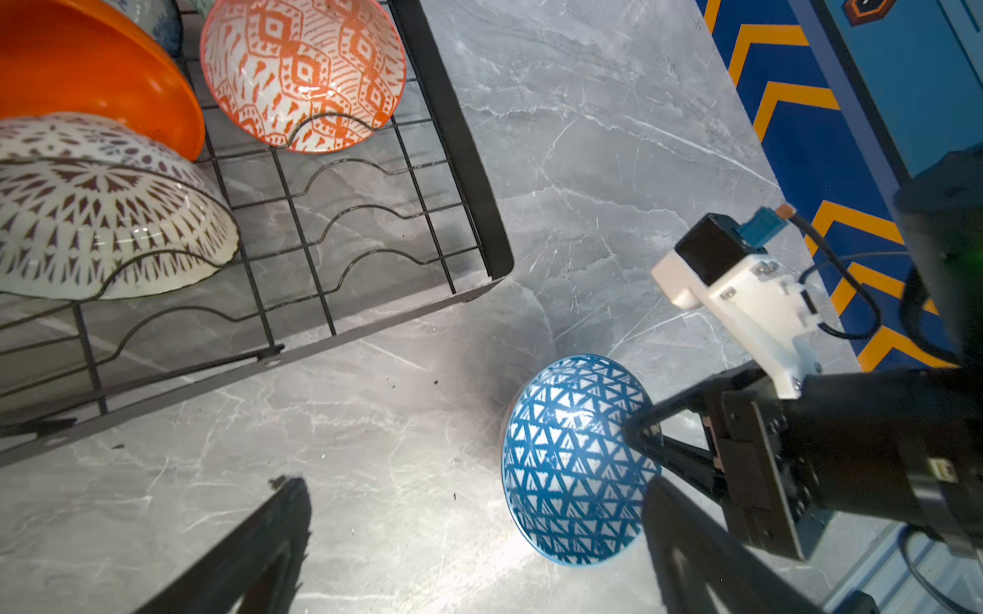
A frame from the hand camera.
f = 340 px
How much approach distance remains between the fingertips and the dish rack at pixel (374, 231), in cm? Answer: 21.3 centimetres.
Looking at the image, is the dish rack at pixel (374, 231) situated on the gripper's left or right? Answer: Left.
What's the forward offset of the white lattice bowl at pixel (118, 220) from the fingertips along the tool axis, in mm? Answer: 150 millimetres.
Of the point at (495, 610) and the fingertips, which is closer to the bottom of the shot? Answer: The point at (495, 610).
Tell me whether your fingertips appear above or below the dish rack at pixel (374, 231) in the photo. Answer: Below.
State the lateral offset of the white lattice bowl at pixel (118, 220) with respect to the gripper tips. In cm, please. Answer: Left by 21.8 centimetres.
